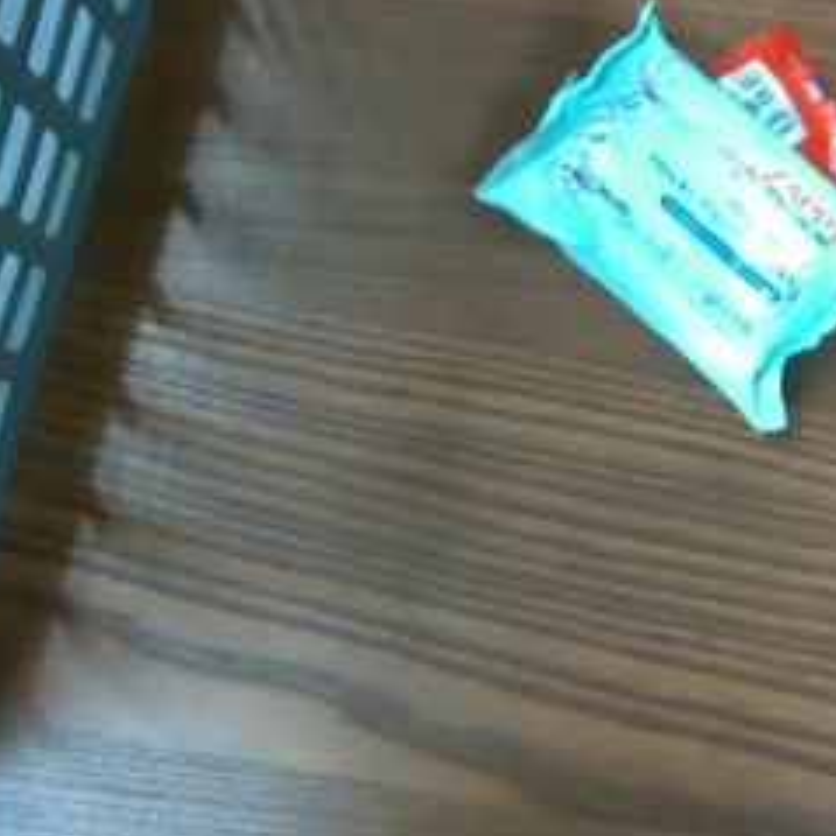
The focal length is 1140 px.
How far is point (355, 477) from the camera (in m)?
0.386
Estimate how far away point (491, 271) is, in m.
0.388
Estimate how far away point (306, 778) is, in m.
0.382
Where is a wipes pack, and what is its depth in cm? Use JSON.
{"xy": [648, 180], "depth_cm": 35.9}
